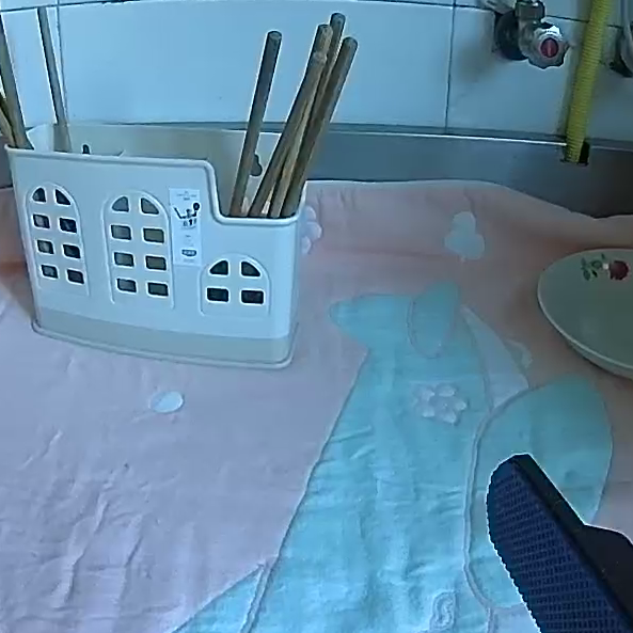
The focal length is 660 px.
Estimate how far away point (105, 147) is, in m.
0.455
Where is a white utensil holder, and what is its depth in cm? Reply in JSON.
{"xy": [135, 259], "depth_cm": 42.0}
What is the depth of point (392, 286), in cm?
52.7
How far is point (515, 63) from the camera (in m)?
0.507
